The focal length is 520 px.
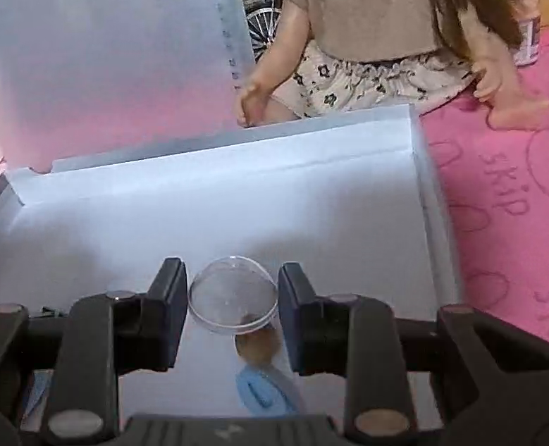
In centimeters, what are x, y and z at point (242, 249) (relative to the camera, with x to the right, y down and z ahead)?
(-1.8, 1.5, 29.4)

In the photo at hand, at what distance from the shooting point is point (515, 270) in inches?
9.53

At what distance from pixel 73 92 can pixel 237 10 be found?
0.489 ft

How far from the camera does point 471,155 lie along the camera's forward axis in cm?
31.2

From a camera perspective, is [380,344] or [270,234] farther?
[270,234]

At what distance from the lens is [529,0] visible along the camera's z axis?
0.325 m

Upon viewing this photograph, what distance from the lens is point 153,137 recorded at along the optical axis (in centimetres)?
39.9

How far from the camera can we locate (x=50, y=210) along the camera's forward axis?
366mm

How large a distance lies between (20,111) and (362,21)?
28.3cm

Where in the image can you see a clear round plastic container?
[233, 296]

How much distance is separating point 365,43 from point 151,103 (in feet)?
0.556

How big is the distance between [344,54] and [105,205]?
20.1 centimetres

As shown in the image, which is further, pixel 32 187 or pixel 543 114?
pixel 32 187

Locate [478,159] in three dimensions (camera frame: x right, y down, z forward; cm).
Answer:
(12.7, -3.6, 30.7)

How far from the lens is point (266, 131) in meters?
0.330

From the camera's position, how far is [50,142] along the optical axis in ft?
1.323

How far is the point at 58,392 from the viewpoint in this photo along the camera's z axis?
0.064 meters

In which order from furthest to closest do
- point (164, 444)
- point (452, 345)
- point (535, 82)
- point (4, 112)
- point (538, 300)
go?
point (4, 112)
point (535, 82)
point (538, 300)
point (452, 345)
point (164, 444)
